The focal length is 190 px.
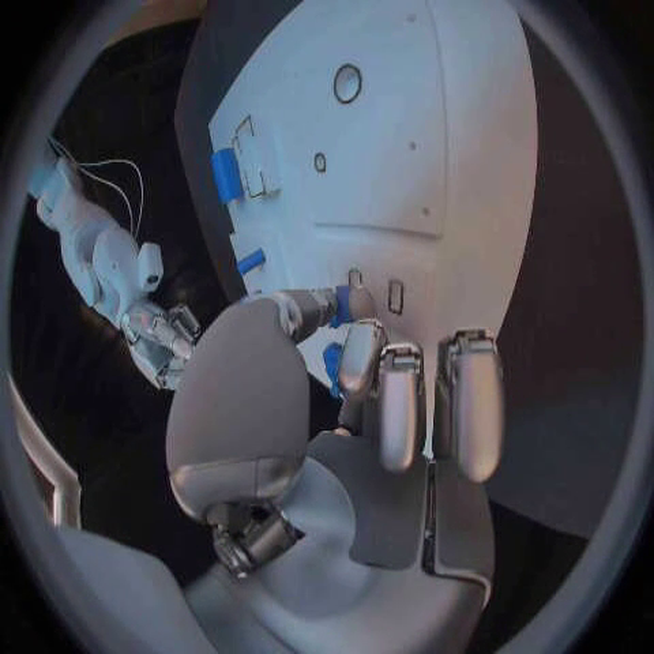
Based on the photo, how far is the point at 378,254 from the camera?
13.2 centimetres

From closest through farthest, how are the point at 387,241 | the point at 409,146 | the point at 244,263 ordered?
the point at 409,146, the point at 387,241, the point at 244,263

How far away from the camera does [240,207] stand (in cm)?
24.7

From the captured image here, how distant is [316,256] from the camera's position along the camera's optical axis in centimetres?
17.9

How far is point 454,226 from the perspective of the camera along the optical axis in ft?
0.294

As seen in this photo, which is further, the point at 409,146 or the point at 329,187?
the point at 329,187

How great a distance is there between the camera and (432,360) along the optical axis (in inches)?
5.59

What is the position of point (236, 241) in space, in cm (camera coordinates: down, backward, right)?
(-12.0, -29.2, -16.8)

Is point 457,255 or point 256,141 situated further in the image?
point 256,141

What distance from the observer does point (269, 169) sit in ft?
0.508

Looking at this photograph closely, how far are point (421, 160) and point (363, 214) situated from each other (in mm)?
51

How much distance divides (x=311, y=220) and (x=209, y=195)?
34.8 cm

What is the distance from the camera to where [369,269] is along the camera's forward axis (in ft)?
0.468

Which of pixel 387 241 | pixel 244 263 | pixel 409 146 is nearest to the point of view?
pixel 409 146

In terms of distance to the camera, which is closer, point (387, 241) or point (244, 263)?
point (387, 241)

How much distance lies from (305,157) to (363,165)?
57 mm

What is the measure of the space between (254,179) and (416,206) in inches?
6.49

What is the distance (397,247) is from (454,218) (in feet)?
0.139

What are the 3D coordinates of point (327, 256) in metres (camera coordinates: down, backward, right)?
(-0.052, -0.169, -0.003)

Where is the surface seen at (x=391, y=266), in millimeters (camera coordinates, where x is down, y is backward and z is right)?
(-35, -129, 45)

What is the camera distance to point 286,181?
159mm

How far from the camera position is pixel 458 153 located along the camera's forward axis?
68mm

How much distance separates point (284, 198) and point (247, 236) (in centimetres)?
12.1
